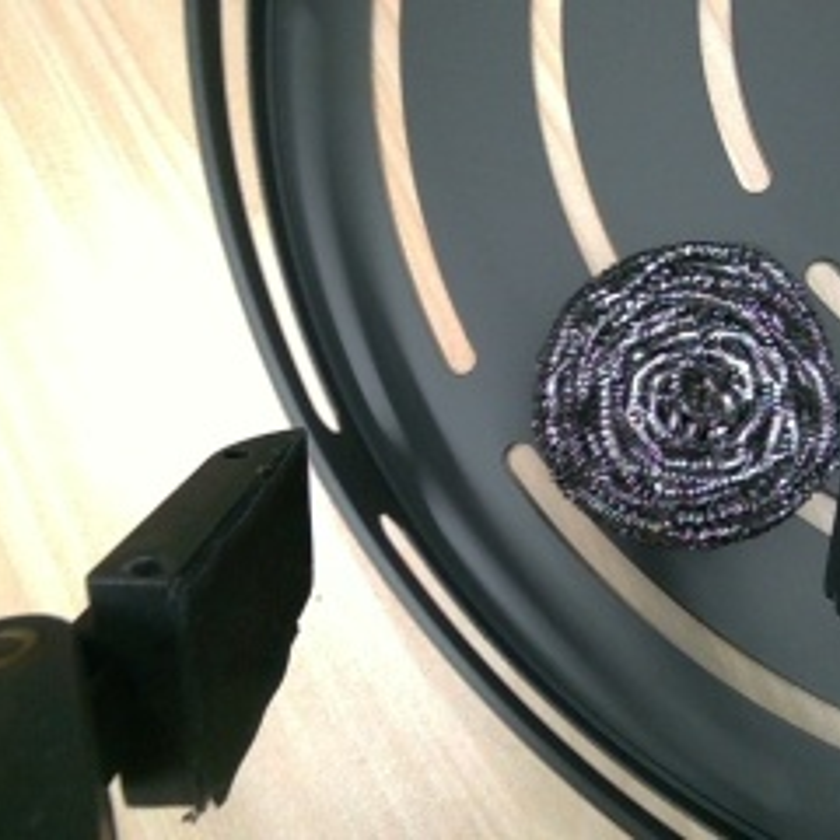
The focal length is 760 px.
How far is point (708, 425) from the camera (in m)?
0.14
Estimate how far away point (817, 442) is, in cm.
13.4
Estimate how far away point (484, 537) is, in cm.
17.9
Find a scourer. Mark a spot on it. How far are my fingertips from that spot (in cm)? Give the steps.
Where the fingertips would meet: pixel (555, 464), depth ≈ 11.2 cm
Scourer: pixel (694, 397), depth ≈ 13.6 cm
Forward = object depth − fingertip depth = 13.6 − 11.2 = 2.4 cm
Right of the fingertips ≈ 2.7 cm
Down from the fingertips ≈ -1.0 cm
Total distance = √(forward² + right² + down²) = √(2.4² + 2.7² + (-1.0)²) = 3.7 cm
